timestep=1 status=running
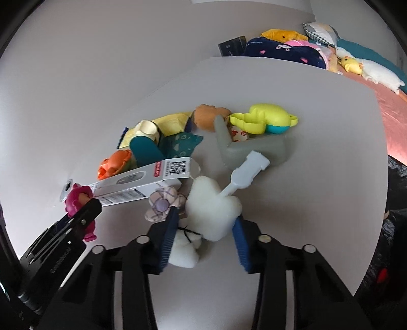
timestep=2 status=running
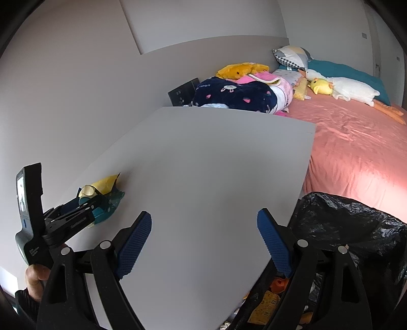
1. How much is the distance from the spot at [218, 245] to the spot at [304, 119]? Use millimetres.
Around 834 millimetres
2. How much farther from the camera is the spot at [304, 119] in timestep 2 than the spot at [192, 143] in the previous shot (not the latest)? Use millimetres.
495 millimetres
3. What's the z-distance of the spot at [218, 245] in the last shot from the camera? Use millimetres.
Around 151 millimetres
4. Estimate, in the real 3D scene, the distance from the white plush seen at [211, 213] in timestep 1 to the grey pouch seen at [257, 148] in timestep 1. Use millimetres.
Around 64 millimetres
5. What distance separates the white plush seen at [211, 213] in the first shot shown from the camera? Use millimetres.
Around 107 millimetres
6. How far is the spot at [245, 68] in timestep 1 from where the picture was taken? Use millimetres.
Around 294 millimetres
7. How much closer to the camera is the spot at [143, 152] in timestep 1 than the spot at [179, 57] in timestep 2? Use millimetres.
316 millimetres
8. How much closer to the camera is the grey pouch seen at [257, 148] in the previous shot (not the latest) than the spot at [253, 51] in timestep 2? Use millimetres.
735 millimetres
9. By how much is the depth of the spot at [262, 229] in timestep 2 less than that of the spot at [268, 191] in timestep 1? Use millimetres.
27 millimetres
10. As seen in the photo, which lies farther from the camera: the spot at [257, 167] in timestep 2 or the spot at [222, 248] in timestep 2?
The spot at [257, 167] in timestep 2
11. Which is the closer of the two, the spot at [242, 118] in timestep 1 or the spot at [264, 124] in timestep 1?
The spot at [264, 124] in timestep 1
